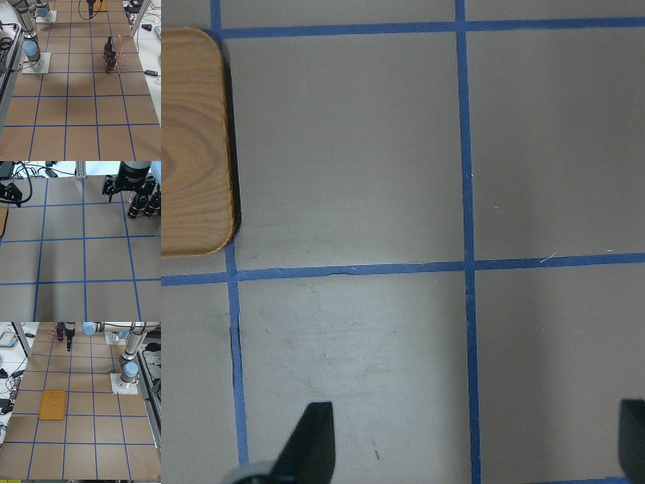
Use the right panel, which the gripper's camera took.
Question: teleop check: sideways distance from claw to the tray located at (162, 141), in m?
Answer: left 0.285m

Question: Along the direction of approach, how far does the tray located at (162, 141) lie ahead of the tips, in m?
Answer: about 0.316m

